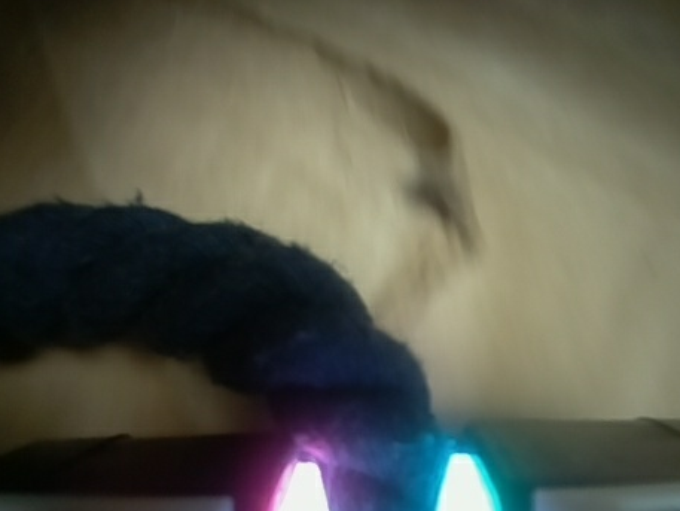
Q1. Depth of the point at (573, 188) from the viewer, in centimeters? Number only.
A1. 10.5

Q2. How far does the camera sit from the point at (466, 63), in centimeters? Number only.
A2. 10.6

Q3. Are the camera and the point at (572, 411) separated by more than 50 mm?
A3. yes

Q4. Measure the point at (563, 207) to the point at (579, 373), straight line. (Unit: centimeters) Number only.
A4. 3.6

